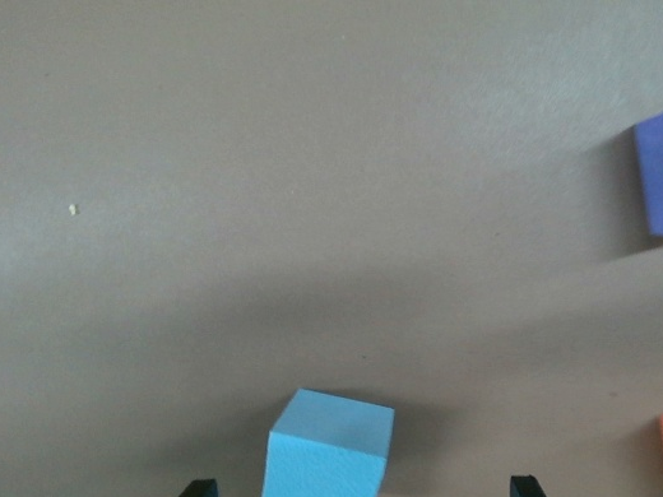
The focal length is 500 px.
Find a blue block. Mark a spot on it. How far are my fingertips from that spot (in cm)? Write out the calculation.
Where the fingertips would meet: at (365, 487), depth ≈ 16.4 cm
Blue block: at (328, 445), depth ≈ 22.8 cm
Forward = object depth - fingertip depth = 22.8 - 16.4 = 6.4 cm
Right of the fingertips ≈ -2.2 cm
Down from the fingertips ≈ 0.4 cm
Total distance = sqrt(forward^2 + right^2 + down^2) = sqrt(6.4^2 + (-2.2)^2 + 0.4^2) = 6.8 cm
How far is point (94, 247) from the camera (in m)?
0.28
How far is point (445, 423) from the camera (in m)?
0.29
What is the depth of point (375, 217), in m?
0.27
